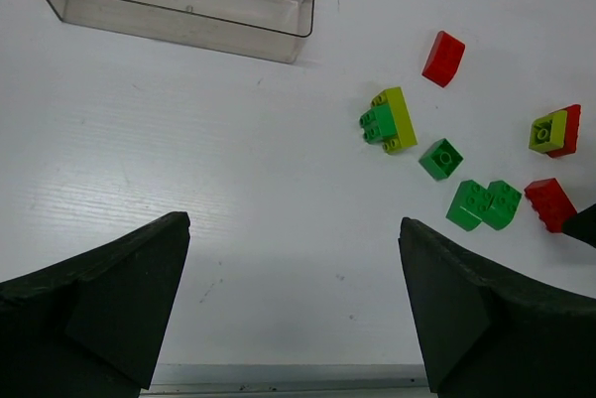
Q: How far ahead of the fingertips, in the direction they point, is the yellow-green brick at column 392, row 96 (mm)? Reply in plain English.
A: Something like 238 millimetres.
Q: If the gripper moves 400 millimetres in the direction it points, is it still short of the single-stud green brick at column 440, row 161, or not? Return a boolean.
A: False
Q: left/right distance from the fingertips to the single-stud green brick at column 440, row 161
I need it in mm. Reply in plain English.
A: 146 millimetres right, approximately.
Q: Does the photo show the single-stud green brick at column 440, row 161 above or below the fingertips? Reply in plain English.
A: The single-stud green brick at column 440, row 161 appears above the fingertips in the photo.
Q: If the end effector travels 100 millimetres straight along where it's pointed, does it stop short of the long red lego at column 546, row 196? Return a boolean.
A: True
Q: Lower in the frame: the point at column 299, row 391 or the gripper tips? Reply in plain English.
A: The point at column 299, row 391 is lower in the frame.
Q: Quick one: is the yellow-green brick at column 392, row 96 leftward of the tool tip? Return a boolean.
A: False
